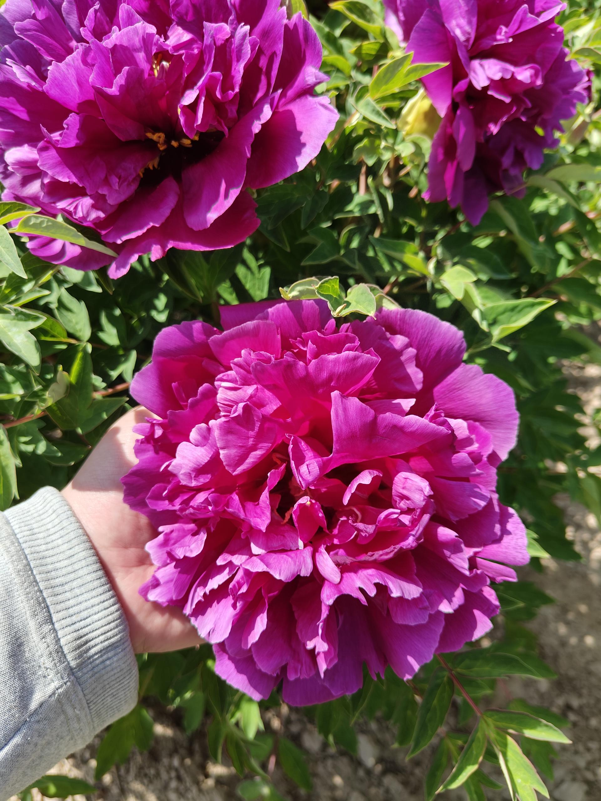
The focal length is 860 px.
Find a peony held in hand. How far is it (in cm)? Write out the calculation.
Pixel: (325, 492)
Edge pixels: (203, 323), (431, 656)
Size in the image = √((431 - 203)² + (656 - 323)²) = 404 px
True size ≈ 16.6 cm
Depth = focal length × true size / size in the image = 860 × 16.6 / 404 = 35.3 cm
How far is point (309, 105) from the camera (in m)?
0.340
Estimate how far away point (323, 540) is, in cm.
35.1
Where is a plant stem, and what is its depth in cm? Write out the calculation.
Pixel: (459, 685)
Edge pixels: (437, 654), (481, 717)
Size in the image = √((481 - 437)² + (717 - 654)²) = 77 px
True size ≈ 4.0 cm
Depth = focal length × true size / size in the image = 860 × 4.0 / 77 = 44.7 cm
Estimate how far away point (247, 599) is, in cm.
34.9
